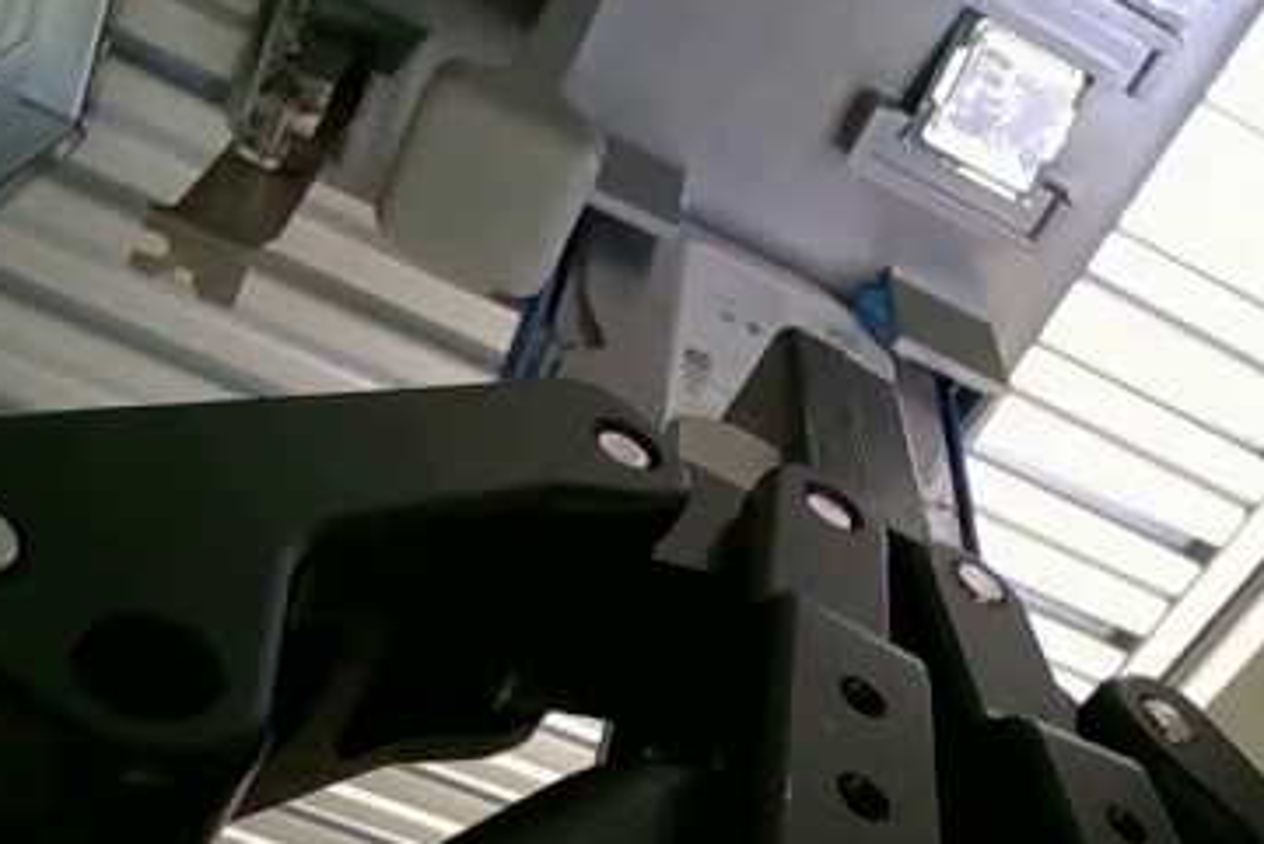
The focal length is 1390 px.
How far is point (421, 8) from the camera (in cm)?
33.2
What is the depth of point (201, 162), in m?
0.360
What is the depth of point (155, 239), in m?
0.240
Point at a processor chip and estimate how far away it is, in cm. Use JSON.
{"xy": [999, 110], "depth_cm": 33.6}
